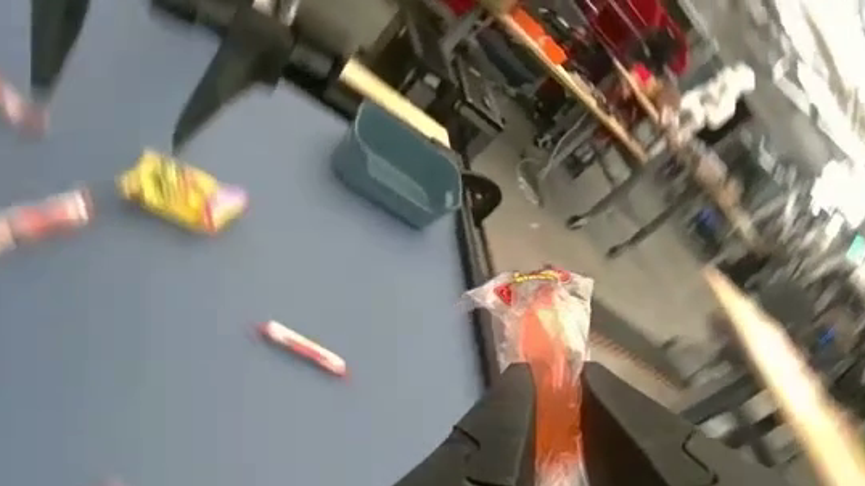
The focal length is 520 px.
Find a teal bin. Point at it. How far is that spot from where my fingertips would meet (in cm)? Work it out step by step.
Where the fingertips would meet: pixel (554, 380), depth ≈ 10.9 cm
Teal bin: pixel (394, 168), depth ≈ 67.8 cm
Ahead = object depth − fingertip depth = 67.8 − 10.9 = 56.9 cm
Right of the fingertips ≈ -15.2 cm
Down from the fingertips ≈ -17.9 cm
Total distance = √(ahead² + right² + down²) = √(56.9² + (-15.2)² + (-17.9)²) = 61.6 cm
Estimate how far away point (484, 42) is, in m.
3.545
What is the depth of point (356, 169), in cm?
58.1
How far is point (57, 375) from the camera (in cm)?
28.6
